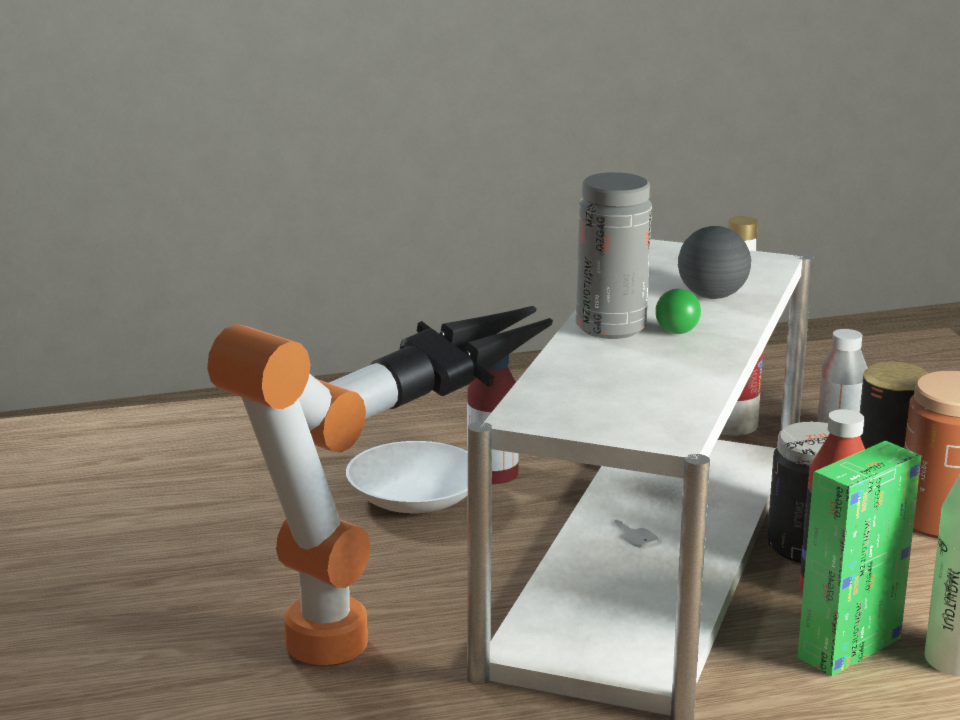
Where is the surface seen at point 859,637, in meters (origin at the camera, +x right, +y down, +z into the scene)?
(0.315, 0.230, 1.476)

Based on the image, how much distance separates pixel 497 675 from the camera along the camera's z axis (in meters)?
1.454

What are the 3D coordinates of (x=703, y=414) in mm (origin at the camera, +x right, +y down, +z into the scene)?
(176, 43, 1397)

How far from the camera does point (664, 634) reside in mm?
1493

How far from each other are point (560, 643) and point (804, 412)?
585mm

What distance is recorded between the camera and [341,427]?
4.806ft

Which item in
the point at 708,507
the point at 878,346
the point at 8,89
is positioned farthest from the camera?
the point at 8,89

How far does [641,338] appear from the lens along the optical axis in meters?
1.543

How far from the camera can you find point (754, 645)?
1511 millimetres

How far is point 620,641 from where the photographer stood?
58.35 inches

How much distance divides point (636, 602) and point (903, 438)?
36.6cm

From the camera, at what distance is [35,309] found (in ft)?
12.941

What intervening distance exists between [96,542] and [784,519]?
2.106 feet

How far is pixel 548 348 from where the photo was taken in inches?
59.88

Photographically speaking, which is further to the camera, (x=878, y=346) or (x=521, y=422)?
(x=878, y=346)

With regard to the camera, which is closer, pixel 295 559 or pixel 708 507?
pixel 295 559

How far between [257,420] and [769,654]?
480 millimetres
